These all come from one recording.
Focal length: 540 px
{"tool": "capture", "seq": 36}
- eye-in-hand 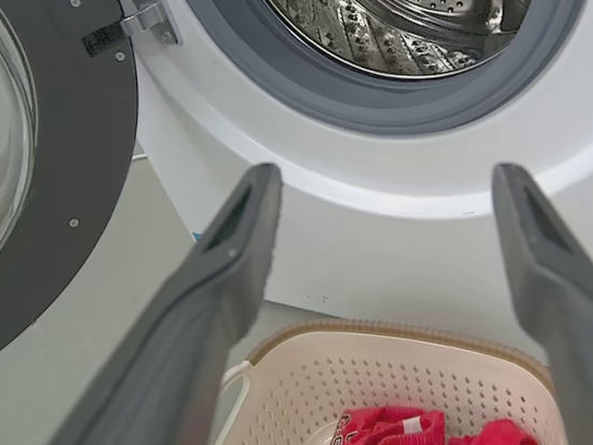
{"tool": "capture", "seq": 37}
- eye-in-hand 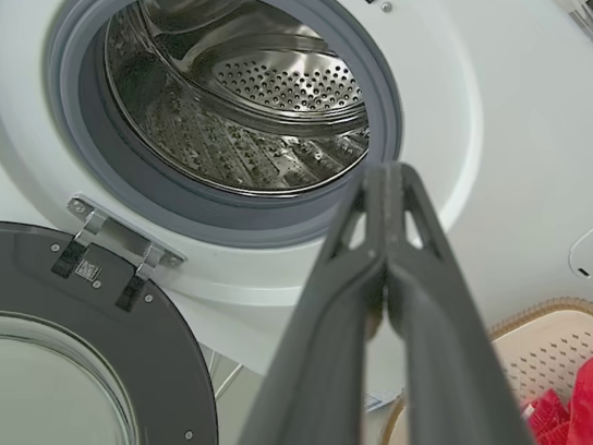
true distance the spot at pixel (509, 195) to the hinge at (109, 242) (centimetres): 45
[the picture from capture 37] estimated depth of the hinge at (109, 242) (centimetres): 66
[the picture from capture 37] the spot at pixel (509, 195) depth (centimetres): 52
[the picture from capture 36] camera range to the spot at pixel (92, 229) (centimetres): 53
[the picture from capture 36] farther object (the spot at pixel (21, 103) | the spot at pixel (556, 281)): spot at pixel (21, 103)
